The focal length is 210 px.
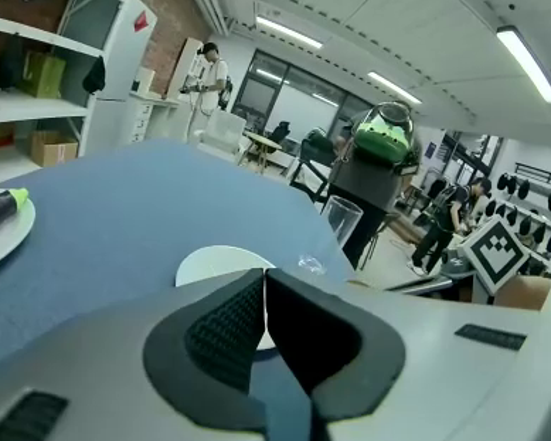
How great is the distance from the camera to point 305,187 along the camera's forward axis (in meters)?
2.355

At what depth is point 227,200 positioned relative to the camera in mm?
477

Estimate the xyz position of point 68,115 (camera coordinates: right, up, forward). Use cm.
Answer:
(-130.7, 57.5, 88.7)

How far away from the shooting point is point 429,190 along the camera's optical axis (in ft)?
15.729

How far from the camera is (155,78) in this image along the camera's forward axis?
8.204 feet

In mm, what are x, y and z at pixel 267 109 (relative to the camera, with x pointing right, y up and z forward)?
(-155, 2223, 3931)

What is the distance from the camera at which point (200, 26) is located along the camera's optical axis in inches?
110.25

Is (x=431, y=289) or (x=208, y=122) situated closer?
(x=431, y=289)

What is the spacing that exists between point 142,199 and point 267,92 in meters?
4.260

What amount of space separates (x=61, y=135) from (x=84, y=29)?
0.816 m

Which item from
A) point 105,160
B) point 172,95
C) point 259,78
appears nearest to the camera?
point 105,160

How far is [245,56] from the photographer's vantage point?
3.428 meters

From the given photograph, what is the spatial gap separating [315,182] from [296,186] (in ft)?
0.715

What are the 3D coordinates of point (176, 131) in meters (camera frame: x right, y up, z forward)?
(-1.494, 1.286, 2.799)

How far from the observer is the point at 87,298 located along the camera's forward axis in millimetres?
155

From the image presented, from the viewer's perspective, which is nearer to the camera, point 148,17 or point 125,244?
point 125,244

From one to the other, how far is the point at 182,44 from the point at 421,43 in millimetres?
3778

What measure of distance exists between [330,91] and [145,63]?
347.6 centimetres

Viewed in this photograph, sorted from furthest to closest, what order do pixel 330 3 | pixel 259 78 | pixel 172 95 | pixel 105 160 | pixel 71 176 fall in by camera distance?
pixel 259 78 > pixel 172 95 > pixel 330 3 > pixel 105 160 > pixel 71 176

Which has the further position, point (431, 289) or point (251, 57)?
point (251, 57)

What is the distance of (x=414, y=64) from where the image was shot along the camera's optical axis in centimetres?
249.6

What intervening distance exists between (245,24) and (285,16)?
1.233m

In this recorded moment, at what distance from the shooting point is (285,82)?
3.694 meters
